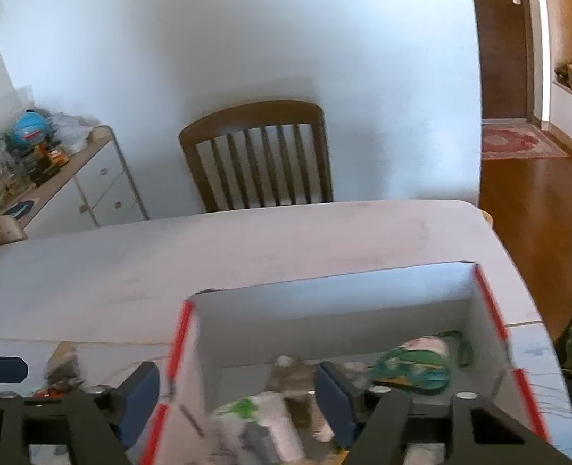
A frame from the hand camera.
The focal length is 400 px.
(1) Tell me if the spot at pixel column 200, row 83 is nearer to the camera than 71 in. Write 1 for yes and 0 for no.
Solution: 1
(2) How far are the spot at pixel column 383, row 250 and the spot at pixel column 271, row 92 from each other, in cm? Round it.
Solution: Approx. 86 cm.
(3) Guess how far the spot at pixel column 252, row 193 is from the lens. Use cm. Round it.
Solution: Approx. 135 cm.
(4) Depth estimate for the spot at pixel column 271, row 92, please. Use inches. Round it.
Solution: Approx. 49 in.
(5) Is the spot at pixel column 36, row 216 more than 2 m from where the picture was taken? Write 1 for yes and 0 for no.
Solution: 0
